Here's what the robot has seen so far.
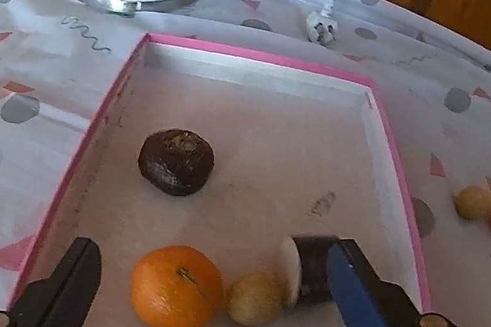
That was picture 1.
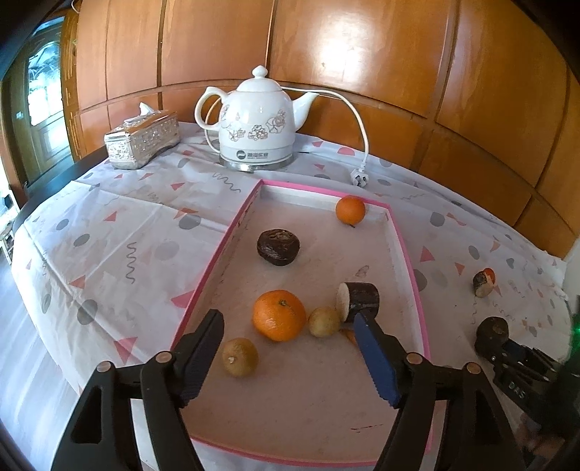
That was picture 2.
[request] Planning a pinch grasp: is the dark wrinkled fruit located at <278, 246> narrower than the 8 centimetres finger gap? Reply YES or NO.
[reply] YES
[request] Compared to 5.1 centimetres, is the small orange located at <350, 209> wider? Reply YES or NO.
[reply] NO
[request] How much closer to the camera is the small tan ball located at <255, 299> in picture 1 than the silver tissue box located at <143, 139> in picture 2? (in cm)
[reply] 20.5
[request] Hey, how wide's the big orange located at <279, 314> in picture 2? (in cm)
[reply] 4.1
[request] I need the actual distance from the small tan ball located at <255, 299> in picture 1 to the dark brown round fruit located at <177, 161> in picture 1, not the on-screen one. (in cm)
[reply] 8.7
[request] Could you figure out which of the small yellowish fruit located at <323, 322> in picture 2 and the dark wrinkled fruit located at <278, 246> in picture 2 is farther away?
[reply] dark wrinkled fruit
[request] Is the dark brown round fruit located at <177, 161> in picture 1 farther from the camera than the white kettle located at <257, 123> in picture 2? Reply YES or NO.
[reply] NO
